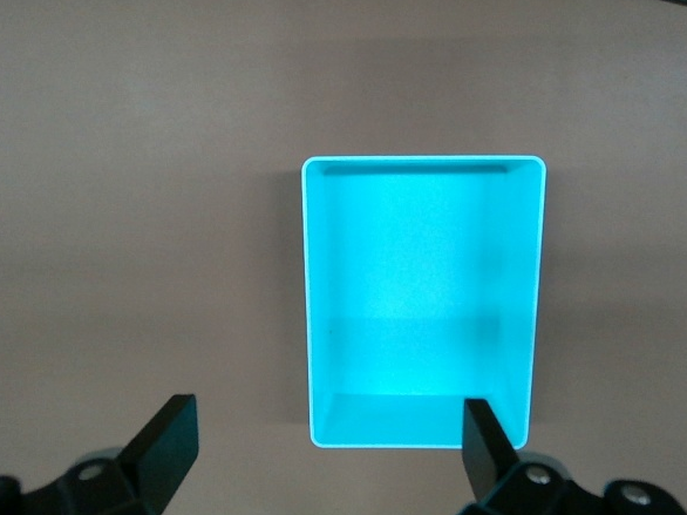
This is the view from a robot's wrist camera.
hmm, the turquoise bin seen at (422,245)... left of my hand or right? Right
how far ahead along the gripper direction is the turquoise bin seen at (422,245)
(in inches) ~15.6 in
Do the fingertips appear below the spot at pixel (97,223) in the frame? Yes
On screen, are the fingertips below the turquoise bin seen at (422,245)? Yes
